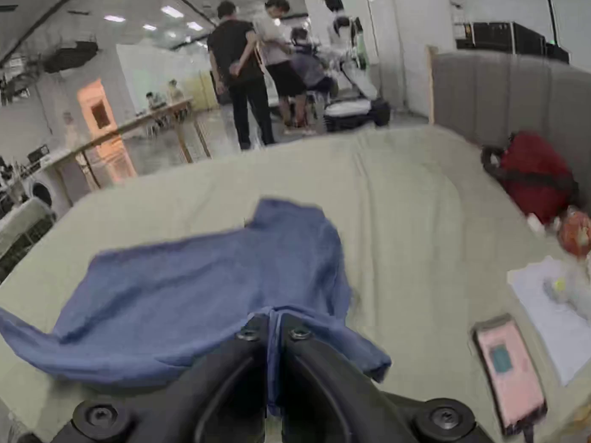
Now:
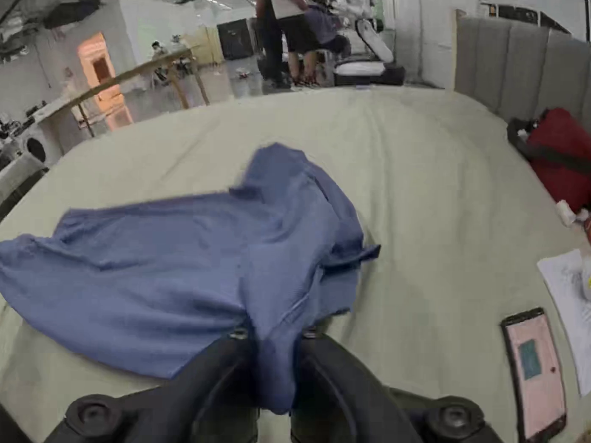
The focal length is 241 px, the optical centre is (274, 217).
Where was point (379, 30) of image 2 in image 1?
[363, 67]
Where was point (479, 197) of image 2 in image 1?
[453, 225]
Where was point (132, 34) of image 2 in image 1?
[129, 80]
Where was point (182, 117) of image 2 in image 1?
[186, 171]
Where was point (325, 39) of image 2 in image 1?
[313, 81]
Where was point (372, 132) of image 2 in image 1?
[359, 178]
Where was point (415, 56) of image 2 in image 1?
[399, 86]
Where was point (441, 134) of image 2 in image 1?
[420, 172]
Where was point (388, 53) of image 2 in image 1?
[373, 90]
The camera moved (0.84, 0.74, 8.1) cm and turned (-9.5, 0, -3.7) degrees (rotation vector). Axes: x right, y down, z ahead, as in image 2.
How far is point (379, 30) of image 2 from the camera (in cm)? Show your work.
Match in image 1: (363, 67)
Lens distortion: too large to triangulate
Estimated depth ≈ 170.3 cm
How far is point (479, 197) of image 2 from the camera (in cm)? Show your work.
Match in image 1: (453, 225)
Lens distortion: too large to triangulate
Estimated depth ≈ 30.6 cm
